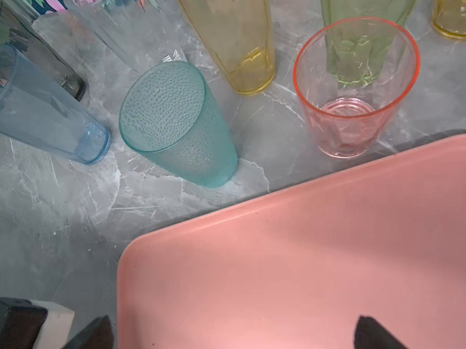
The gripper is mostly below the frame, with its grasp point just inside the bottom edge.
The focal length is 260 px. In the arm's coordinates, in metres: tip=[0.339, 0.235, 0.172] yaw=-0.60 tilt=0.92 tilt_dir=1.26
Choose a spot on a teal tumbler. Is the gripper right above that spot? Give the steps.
Teal tumbler: at (187, 149)
Going straight down, the gripper lands at: (291, 313)
Offset right in the picture ~ -0.054 m
Offset up in the picture ~ 0.111 m
Picture right, in the arm's axes = (cos(yaw), sin(yaw)) = (cos(-0.60), sin(-0.60)) = (0.825, -0.565)
Picture up, in the arm's axes = (-sin(yaw), cos(yaw)) = (0.565, 0.825)
Move = offset right * picture right + offset up * picture up = -0.054 * (0.825, -0.565) + 0.111 * (0.565, 0.825) = (0.018, 0.122) m
Goal = tip + move = (0.339, 0.235) + (0.018, 0.122) = (0.357, 0.357) m
Distance to move = sqrt(0.018**2 + 0.122**2) = 0.123 m
Lined up (within 0.02 m)? 0.123 >= 0.02, so no
